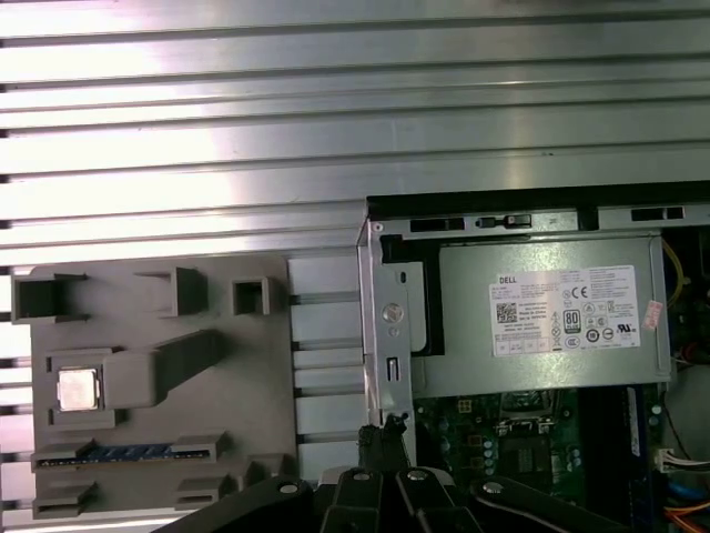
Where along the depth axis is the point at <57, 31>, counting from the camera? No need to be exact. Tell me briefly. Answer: 387 millimeters.
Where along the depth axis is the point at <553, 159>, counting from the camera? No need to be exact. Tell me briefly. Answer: 391 millimeters.
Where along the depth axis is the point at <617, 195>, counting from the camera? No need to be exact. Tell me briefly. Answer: 216 millimeters.
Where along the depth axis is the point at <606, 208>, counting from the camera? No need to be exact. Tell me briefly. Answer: 218 millimeters.
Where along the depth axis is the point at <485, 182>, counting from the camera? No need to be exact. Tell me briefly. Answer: 389 millimeters.
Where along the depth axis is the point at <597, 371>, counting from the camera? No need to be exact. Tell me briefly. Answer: 226 millimeters.
